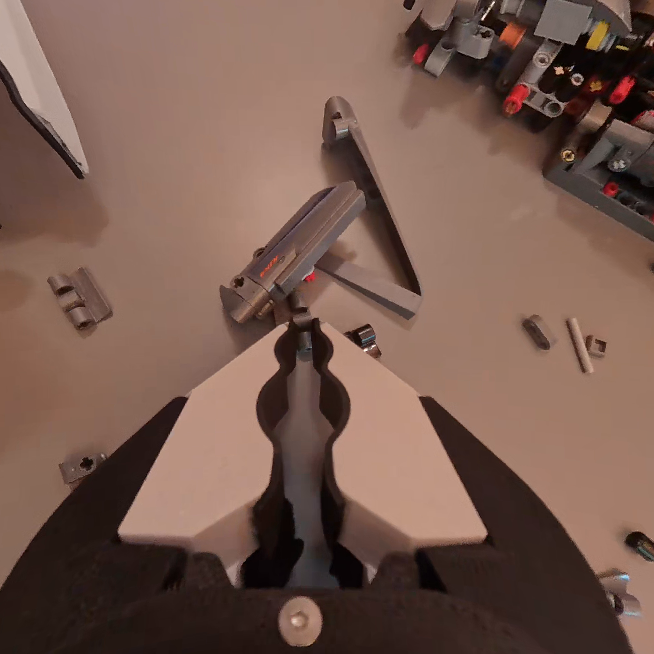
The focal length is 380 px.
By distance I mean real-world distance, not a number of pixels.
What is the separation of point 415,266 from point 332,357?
0.249 feet

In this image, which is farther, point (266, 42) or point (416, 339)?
point (266, 42)

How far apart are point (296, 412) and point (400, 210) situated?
10.2 centimetres

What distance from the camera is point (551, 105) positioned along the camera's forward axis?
18.1 centimetres

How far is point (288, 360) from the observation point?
0.395ft

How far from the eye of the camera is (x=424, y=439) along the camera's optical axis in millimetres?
82

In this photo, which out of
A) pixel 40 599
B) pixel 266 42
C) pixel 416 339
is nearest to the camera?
pixel 40 599

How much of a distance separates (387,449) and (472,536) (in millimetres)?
22

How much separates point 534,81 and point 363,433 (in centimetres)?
17.5

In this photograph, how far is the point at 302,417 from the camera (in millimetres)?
151

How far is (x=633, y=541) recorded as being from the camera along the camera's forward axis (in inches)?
5.74

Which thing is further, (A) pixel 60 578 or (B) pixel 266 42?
(B) pixel 266 42

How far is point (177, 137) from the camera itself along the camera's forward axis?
0.178 metres

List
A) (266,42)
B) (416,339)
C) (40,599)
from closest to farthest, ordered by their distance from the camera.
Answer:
(40,599) < (416,339) < (266,42)

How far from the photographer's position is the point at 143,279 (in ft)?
0.524

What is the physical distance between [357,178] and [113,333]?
0.125 metres

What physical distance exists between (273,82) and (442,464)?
190 millimetres

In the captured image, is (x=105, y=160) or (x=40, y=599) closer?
(x=40, y=599)

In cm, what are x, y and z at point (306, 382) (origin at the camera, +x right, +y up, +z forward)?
(-0.9, -2.4, 15.5)

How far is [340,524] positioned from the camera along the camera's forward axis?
70 millimetres

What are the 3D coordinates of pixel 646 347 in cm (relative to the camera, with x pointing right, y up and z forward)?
(13.7, -1.0, 17.1)

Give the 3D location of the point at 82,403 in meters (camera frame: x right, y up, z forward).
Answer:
(-0.099, -0.031, 0.144)

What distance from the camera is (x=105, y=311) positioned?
0.503 ft
